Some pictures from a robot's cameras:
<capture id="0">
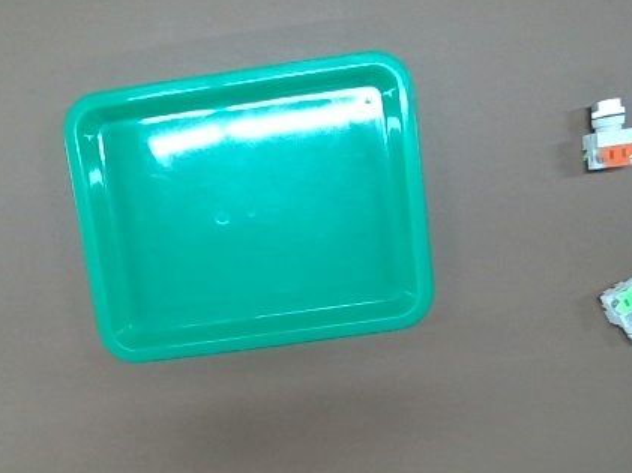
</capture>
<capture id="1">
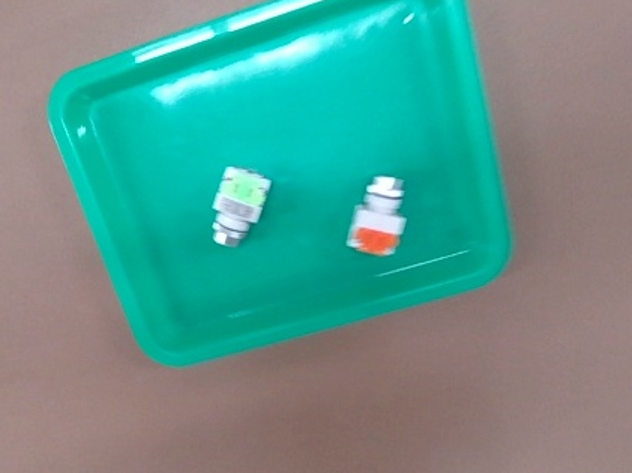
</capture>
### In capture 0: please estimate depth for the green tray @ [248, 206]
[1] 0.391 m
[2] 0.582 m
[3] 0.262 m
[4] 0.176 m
2

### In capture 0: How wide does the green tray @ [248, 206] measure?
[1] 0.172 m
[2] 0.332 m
2

